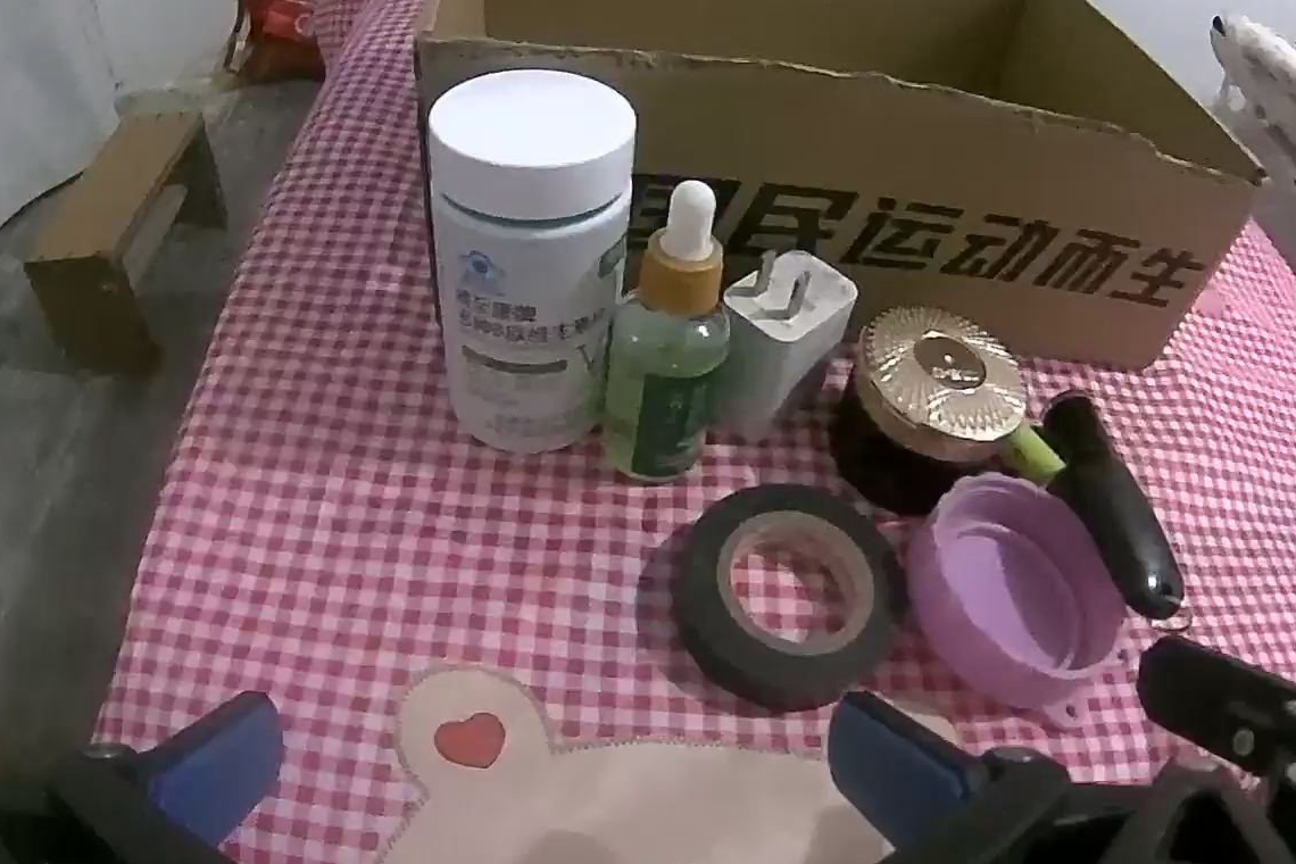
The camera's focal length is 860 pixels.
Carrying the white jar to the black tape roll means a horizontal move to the right in the frame.
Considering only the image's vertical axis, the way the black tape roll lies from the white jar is down.
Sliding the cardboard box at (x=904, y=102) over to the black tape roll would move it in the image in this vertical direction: down.
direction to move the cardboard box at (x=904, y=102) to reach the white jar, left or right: left
